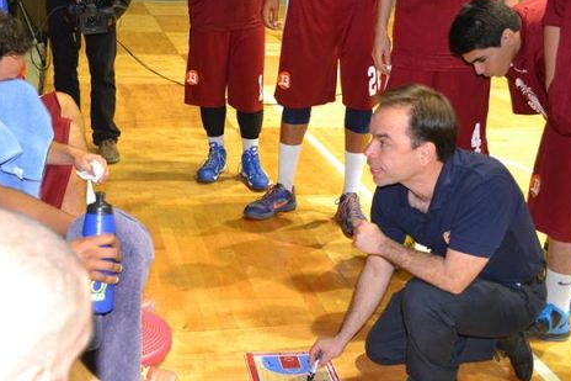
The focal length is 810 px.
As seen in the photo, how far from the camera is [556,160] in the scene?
2945mm

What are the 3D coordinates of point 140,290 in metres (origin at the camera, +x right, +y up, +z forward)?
(-0.36, -0.25, 2.00)

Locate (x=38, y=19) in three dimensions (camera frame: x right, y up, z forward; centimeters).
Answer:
(-209, 145, 674)

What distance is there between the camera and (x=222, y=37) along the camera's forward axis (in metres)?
4.20

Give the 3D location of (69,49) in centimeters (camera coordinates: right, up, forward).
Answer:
(-126, 82, 467)

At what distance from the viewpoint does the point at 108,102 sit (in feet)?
15.0

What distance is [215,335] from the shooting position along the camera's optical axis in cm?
290

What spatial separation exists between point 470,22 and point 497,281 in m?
0.92

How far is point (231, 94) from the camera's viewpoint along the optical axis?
4.30m

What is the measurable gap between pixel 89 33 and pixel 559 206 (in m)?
2.70

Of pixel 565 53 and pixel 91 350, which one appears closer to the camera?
pixel 91 350

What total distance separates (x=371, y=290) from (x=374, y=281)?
31mm

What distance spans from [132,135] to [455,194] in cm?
294

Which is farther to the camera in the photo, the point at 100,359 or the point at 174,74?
the point at 174,74

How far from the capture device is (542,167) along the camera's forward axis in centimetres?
303

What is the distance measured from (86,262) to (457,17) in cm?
179

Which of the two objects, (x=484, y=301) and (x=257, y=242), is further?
(x=257, y=242)

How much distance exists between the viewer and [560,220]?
9.78 ft

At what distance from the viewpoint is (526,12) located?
10.3 ft

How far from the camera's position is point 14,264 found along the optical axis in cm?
84

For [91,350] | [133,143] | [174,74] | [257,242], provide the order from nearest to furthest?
[91,350]
[257,242]
[133,143]
[174,74]

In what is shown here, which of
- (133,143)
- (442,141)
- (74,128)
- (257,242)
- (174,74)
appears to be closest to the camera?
(442,141)

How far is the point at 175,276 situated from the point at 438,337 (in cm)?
121
